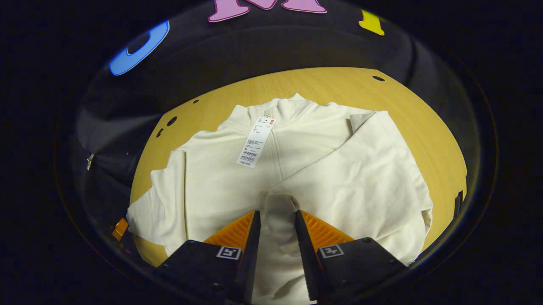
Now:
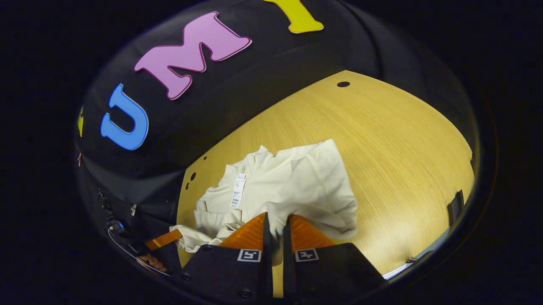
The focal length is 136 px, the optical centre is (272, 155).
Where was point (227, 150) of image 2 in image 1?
[235, 95]
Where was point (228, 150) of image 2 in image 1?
[236, 94]
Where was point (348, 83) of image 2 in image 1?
[382, 79]
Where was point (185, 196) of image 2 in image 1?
[153, 146]
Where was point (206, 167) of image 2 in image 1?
[193, 112]
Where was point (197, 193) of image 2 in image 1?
[172, 144]
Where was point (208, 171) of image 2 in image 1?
[195, 117]
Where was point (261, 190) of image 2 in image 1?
[304, 144]
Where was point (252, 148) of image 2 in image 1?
[278, 97]
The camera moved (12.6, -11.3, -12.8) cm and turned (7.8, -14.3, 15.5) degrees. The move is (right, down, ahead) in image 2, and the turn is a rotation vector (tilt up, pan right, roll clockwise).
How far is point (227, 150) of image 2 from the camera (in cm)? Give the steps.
Same point in image 1: (235, 95)
Lens distortion: too large to triangulate
Depth by eye ≈ 55.7 cm
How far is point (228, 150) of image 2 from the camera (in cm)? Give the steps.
Same point in image 1: (236, 94)
Lens distortion: too large to triangulate
Depth by eye ≈ 55.3 cm
